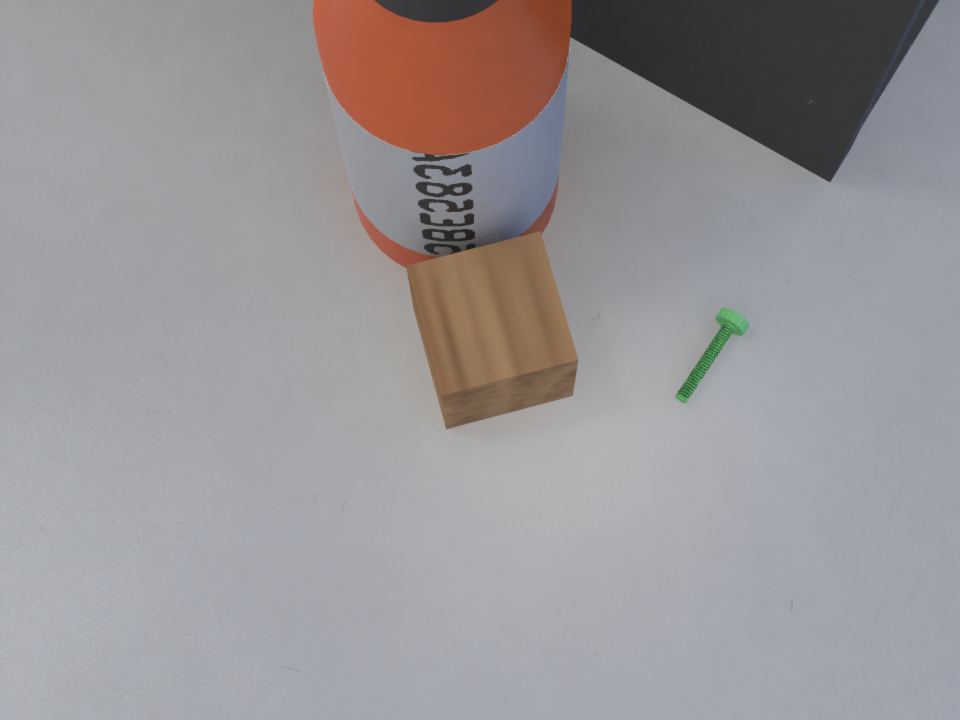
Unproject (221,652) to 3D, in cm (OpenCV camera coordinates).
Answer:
(-5.5, 6.2, 35.2)

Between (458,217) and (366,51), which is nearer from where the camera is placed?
(366,51)

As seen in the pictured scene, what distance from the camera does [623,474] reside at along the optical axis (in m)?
0.362

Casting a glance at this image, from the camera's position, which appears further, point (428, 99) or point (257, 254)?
point (257, 254)

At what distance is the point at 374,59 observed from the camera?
0.942 ft

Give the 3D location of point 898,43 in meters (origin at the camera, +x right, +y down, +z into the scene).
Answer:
(0.079, -0.059, 0.313)

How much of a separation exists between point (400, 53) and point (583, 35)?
0.366ft

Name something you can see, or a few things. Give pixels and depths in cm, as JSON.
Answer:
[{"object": "bolt", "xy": [727, 328], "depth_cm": 36.5}]

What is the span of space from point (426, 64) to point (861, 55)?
93 mm

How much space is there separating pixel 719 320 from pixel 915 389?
0.149ft

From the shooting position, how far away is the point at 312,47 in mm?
391

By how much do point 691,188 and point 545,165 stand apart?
55mm

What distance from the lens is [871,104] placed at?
0.351 metres

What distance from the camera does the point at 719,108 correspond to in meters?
0.379

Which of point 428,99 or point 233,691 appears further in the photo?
point 233,691

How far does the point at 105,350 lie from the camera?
0.371 m

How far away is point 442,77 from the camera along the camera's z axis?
0.938 feet

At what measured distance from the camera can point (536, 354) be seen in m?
0.339
